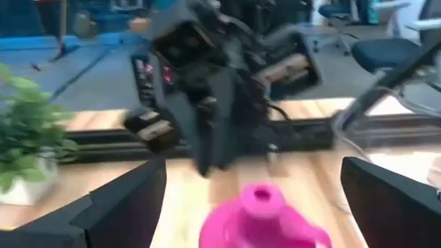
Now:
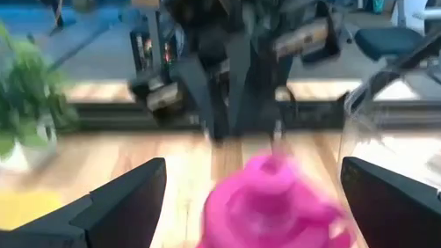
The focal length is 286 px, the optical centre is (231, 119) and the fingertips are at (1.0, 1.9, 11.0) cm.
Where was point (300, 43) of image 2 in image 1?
[283, 72]
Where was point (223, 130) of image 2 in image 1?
[210, 160]
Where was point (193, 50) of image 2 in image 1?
[180, 84]
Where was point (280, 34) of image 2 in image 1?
[263, 65]
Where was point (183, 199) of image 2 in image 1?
[179, 227]
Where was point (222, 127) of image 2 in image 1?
[210, 157]
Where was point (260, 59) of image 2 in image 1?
[244, 89]
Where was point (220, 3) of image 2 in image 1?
[204, 40]
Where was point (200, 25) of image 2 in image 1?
[185, 63]
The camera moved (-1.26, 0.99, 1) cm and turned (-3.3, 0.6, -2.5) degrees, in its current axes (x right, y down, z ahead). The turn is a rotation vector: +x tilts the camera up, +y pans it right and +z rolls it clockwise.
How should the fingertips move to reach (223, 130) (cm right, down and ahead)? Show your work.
Same point in image 1: (210, 160)
Lens distortion: small
Corrected for the turn = (210, 160) rotated by (3.3, -0.6, 2.5) degrees = (206, 142)
Parallax in x = 206 - 223 = -17 px
Pixels from centre = 206 - 231 = -25 px
Depth = (focal length · move right - pixels from centre · move ahead) / parallax = (286 · (-1.26) - (-25) · 1) / (-17) = (-360.36 - (-25)) / (-17) = -335.36 / (-17) = 19.7 cm
Right of the camera = (x - centre x) · depth / focal length = (223 - 231) · 19.7 / 286 = -0.6 cm
Down from the camera = (y - centre y) · depth / focal length = (130 - 119) · 19.7 / 286 = 0.8 cm
From the fingertips = (right, down, depth) - fingertips = (-0.6, 0.8, 19.7) - (1.0, 1.9, 11.0) = (-1.6, -1.1, 8.7) cm
Between the fingers? no
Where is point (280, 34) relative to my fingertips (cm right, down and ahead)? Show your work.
Same point in image 1: (263, 65)
Lens distortion: small
Corrected for the turn = (263, 65) rotated by (3.3, -0.6, 2.5) degrees = (263, 49)
Parallax in x = 263 - 280 = -17 px
Pixels from centre = 263 - 231 = 32 px
Depth = (focal length · move right - pixels from centre · move ahead) / parallax = (286 · (-1.26) - 32 · 1) / (-17) = (-360.36 - 32) / (-17) = -392.36 / (-17) = 23.1 cm
Right of the camera = (x - centre x) · depth / focal length = (280 - 231) · 23.1 / 286 = 4.0 cm
Down from the camera = (y - centre y) · depth / focal length = (34 - 119) · 23.1 / 286 = -6.9 cm
From the fingertips = (right, down, depth) - fingertips = (4.0, -6.9, 23.1) - (1.0, 1.9, 11.0) = (3.0, -8.8, 12.1) cm
Between the fingers? no
